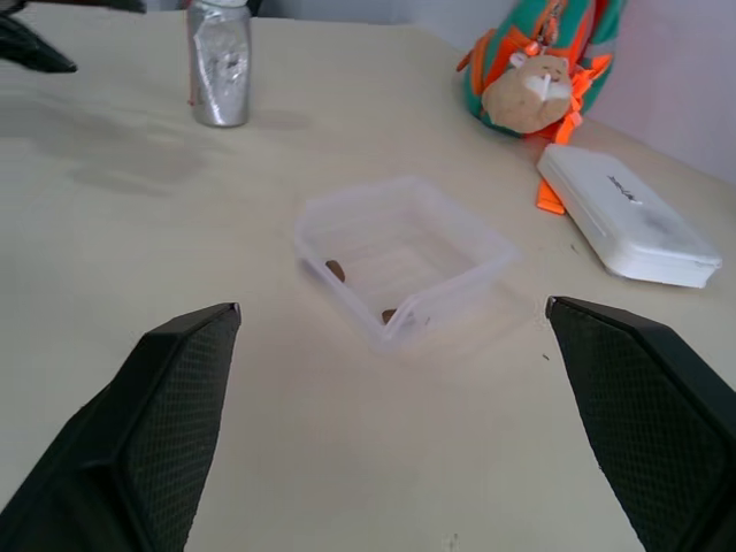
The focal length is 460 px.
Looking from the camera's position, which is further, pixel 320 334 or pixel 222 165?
pixel 222 165

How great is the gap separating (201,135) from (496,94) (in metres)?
0.284

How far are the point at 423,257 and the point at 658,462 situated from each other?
254 millimetres

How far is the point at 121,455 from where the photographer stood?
0.181 ft

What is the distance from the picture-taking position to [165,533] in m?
0.064

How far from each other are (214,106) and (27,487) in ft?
1.217

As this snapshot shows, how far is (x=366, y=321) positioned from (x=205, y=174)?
0.600 ft

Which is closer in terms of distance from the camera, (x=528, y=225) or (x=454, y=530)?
(x=454, y=530)

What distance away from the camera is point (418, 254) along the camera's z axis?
0.318 m

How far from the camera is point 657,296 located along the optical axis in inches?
13.49

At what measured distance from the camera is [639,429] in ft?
0.228

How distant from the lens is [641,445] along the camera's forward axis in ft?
0.227

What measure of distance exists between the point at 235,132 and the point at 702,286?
402mm

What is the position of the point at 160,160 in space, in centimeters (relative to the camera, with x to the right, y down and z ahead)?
(-15.3, -8.9, 34.2)

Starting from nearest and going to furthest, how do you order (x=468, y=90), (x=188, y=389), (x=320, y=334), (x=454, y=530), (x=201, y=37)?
(x=188, y=389) < (x=454, y=530) < (x=320, y=334) < (x=201, y=37) < (x=468, y=90)

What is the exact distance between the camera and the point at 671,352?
0.068 metres

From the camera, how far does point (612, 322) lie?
7.9cm

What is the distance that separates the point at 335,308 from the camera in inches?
10.19

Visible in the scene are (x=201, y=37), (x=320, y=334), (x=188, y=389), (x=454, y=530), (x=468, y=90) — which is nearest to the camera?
(x=188, y=389)

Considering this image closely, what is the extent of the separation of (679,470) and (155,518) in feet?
0.239

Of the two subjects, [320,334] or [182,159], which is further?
[182,159]

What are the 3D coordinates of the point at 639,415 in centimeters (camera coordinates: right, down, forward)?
(4.4, 2.2, 7.0)

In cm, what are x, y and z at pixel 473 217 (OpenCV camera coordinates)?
(8.4, -4.4, 33.7)
